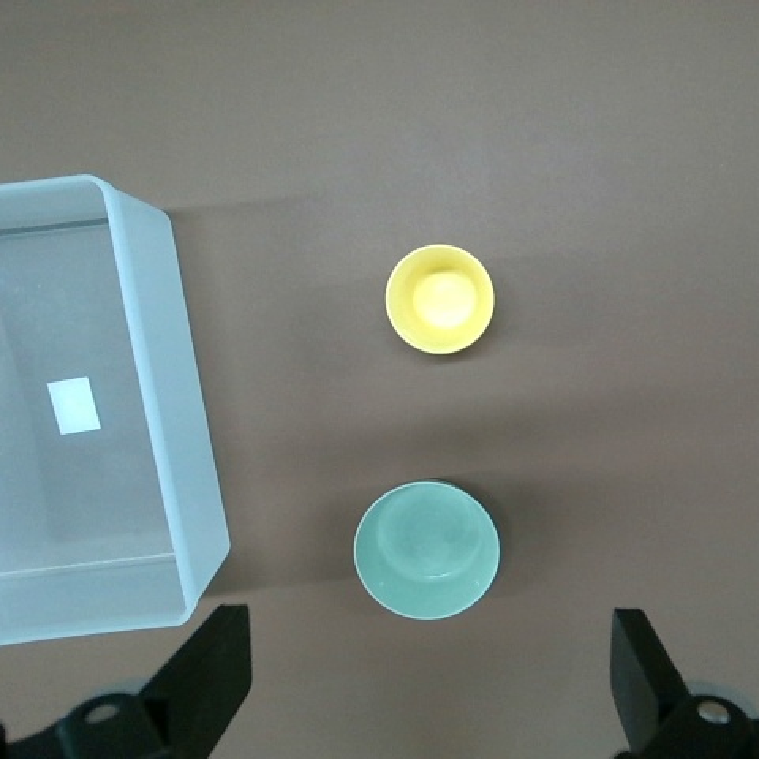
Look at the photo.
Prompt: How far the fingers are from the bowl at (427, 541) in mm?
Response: Approx. 394 millimetres.

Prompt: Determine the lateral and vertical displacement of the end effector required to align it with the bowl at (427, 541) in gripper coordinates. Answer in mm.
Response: 31 millimetres to the left and 110 millimetres down.

